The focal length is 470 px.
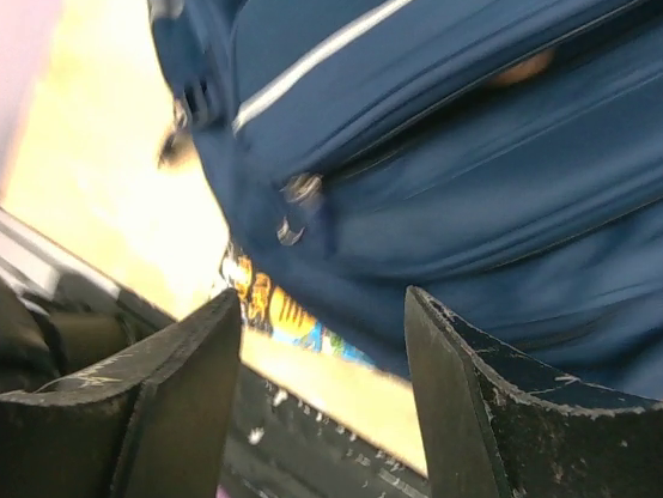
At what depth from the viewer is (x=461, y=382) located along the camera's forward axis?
0.287 feet

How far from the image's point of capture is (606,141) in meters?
0.146

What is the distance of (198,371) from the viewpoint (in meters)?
0.099

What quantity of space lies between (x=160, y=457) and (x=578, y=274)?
0.135m

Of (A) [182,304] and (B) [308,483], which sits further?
(A) [182,304]

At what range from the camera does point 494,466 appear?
0.071 metres

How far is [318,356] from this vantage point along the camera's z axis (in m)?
0.282

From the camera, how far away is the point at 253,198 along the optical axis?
0.241m

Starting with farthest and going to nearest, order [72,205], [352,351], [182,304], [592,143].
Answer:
[72,205]
[182,304]
[352,351]
[592,143]

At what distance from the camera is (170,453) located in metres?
0.083

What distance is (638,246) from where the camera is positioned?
0.145m

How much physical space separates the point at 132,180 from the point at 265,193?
19.8 centimetres

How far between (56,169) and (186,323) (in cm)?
39.4

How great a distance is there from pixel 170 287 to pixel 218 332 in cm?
24.4

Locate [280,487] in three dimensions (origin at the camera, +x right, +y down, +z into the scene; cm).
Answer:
(-3.1, 14.3, 28.2)

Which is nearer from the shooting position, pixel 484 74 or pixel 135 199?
pixel 484 74

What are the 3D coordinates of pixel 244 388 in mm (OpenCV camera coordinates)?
(-56, 90, 303)
